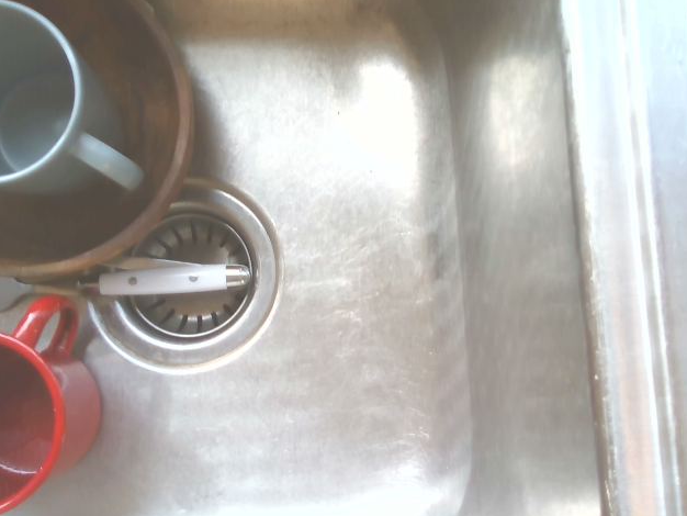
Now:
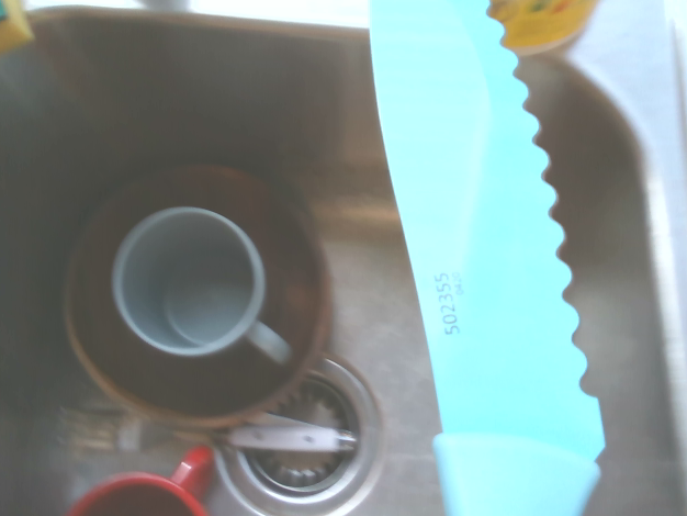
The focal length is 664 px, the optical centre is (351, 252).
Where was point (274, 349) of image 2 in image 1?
[115, 170]
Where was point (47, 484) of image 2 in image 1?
out of view
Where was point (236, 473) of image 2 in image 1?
[115, 325]
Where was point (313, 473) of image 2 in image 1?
[208, 316]
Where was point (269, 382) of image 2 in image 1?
[130, 215]
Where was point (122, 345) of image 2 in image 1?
out of view
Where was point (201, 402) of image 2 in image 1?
[51, 246]
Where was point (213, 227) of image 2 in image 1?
[17, 22]
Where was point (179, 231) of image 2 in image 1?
out of view
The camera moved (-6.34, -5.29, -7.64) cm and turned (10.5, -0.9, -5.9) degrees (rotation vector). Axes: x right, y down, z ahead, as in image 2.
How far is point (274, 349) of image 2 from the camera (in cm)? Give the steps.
In image 1: (115, 170)
Lens distortion: small
Corrected for the turn = (115, 170) rotated by (-10.5, 0.9, 5.9) degrees = (132, 269)
Parallax in x = 132 - 274 = -142 px
Pixels from centre = 132 - 351 = -219 px
Depth = (focal length * move right - pixels from centre * move ahead) / parallax = (664 * (-6.34) - (-219) * (-7.64)) / (-142) = (-4209.76 - 1673.16) / (-142) = -5882.92 / (-142) = 41.4 cm
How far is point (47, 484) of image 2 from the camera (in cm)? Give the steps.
In image 1: out of view, so can't triangulate
Estimated depth: about 45.7 cm
